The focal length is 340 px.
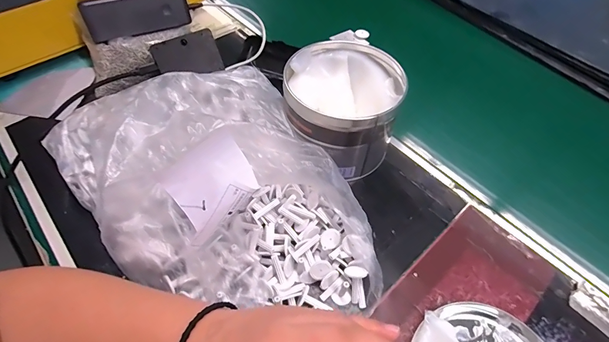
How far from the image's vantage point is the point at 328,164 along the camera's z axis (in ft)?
1.03

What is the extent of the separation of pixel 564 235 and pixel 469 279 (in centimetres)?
78.1

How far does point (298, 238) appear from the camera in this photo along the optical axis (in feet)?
1.10

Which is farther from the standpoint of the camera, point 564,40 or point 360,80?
point 564,40

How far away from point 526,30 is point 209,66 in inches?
21.01

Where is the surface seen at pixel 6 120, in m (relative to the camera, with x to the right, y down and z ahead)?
(-0.383, -0.065, 0.437)

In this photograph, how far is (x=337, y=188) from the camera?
312 millimetres

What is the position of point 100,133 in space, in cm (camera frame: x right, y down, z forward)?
(-19.2, -3.5, 32.0)

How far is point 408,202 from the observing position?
384 millimetres

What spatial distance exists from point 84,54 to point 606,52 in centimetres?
82.8

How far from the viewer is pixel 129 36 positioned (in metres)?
0.45

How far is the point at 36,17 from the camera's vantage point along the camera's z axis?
42.9cm

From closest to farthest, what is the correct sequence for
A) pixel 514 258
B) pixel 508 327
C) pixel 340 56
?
pixel 508 327 → pixel 514 258 → pixel 340 56

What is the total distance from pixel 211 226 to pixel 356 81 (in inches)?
9.42

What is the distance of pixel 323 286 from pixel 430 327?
9.6cm

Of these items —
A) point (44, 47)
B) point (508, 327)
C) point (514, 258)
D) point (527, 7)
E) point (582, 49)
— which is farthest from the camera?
point (527, 7)

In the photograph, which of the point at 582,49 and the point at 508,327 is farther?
the point at 582,49

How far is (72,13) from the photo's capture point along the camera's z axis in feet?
1.46

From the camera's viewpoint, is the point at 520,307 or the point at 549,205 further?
the point at 549,205

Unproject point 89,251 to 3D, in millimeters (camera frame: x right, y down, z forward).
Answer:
(-217, 82, 343)

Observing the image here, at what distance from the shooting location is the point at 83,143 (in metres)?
0.35

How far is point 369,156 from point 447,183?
0.11 metres

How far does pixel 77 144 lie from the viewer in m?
0.35
